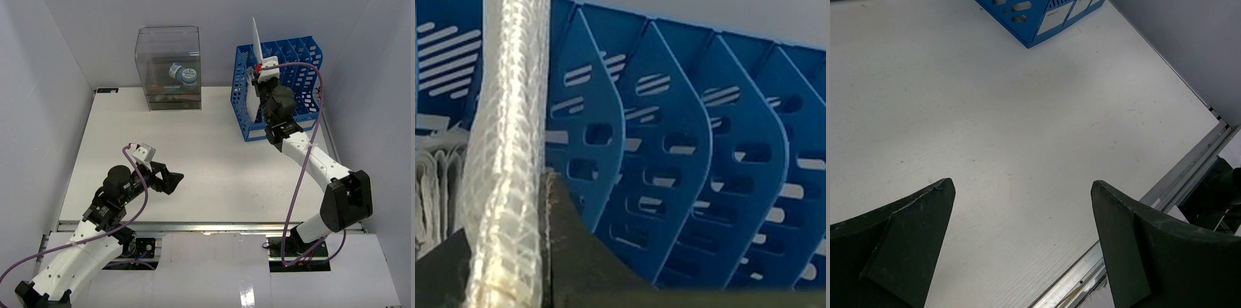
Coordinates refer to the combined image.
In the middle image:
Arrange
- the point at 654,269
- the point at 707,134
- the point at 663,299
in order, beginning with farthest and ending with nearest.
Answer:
the point at 654,269, the point at 707,134, the point at 663,299

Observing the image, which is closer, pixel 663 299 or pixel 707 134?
pixel 663 299

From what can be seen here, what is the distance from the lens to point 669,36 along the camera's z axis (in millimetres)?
392

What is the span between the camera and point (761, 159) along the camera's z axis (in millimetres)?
373

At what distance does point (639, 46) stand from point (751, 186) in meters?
0.116

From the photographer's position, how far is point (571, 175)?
364 mm

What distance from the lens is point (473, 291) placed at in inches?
3.03

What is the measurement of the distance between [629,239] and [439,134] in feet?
0.551

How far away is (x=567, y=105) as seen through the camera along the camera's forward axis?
370 mm

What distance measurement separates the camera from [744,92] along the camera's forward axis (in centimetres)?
37.4

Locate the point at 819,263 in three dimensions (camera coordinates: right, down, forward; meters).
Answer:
(0.144, 0.079, 0.442)

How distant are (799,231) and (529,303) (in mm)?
347

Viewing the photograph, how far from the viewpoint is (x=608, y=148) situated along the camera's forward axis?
327mm

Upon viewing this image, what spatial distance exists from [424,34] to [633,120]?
0.149 meters

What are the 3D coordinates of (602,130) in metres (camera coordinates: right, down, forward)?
(-0.011, -0.014, 0.348)

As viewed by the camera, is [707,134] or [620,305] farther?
[707,134]

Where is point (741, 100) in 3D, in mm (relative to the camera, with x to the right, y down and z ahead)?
(76, -34, 375)

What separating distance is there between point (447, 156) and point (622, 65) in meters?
0.174

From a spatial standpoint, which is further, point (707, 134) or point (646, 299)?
point (707, 134)

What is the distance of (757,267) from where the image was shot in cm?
42.6

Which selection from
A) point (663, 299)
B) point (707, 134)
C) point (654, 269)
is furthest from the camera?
point (654, 269)

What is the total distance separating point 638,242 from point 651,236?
1.6 centimetres

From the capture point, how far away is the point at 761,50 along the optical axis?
16.52 inches
